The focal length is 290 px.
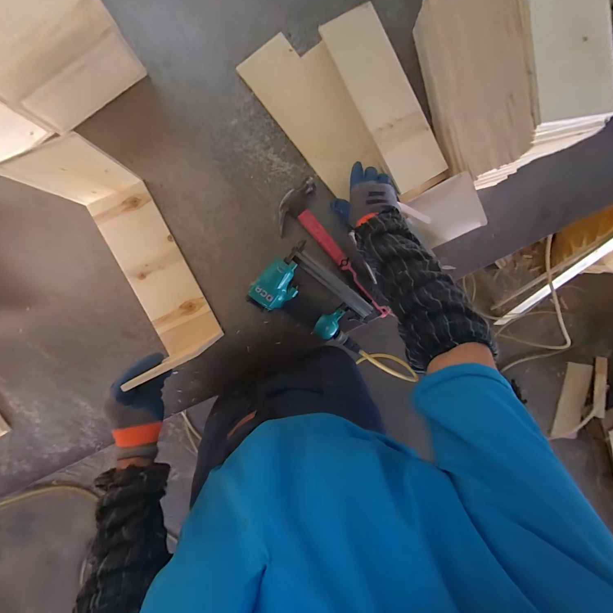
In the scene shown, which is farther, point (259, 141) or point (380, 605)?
point (259, 141)

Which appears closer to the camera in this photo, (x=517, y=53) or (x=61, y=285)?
(x=517, y=53)

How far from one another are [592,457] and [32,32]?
270.8 cm

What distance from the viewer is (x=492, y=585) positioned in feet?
0.571

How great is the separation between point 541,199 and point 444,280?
0.380m

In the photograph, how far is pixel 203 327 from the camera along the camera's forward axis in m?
0.615

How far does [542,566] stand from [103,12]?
765 mm

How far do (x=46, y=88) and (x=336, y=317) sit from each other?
60.8 centimetres

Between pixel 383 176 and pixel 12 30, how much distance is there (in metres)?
0.560

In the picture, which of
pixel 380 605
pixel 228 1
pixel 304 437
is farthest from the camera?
pixel 228 1

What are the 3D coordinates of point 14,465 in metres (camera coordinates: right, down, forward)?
(-0.605, 0.329, 0.643)

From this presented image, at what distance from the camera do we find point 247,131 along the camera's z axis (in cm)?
58.9

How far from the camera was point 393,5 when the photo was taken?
2.018 feet

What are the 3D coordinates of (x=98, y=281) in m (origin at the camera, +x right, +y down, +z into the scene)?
(-0.412, -0.051, 0.600)

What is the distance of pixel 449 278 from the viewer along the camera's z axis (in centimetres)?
43.5

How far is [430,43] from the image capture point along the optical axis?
551mm

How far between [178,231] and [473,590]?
64.1 cm

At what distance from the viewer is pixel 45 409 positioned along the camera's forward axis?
0.635 meters

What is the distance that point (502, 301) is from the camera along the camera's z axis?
4.795 feet

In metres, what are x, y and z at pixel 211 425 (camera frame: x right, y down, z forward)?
(-0.221, 0.277, 0.706)

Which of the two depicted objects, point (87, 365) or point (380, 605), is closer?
point (380, 605)

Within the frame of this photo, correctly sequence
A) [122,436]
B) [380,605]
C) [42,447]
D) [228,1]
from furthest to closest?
[42,447], [228,1], [122,436], [380,605]

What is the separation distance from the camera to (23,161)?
1.316 feet
